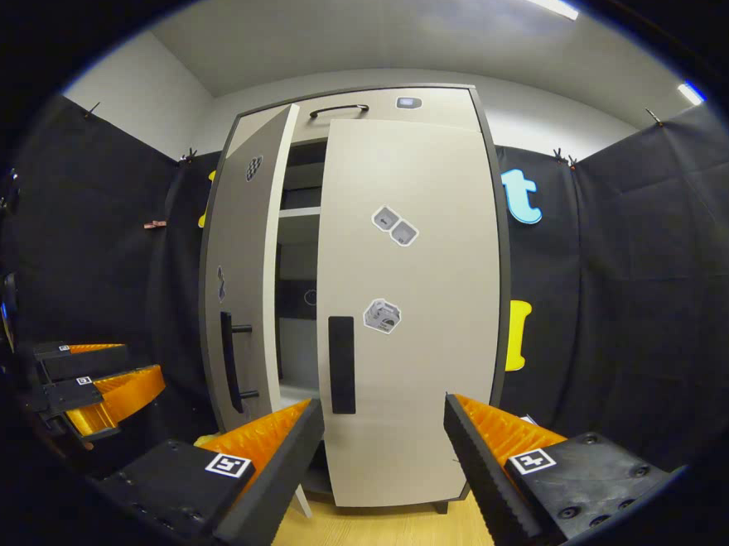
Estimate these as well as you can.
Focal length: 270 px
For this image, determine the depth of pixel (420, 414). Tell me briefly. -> Depth: 30.4 cm.
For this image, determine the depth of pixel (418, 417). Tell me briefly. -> Depth: 30.3 cm.
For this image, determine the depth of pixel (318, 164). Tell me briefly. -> Depth: 55.2 cm.
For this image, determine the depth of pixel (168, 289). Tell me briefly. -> Depth: 73.3 cm.
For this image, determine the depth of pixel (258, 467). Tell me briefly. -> Depth: 6.6 cm.
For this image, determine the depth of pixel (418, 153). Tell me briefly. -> Depth: 33.6 cm.
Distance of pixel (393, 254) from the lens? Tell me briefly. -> Around 32.1 cm.
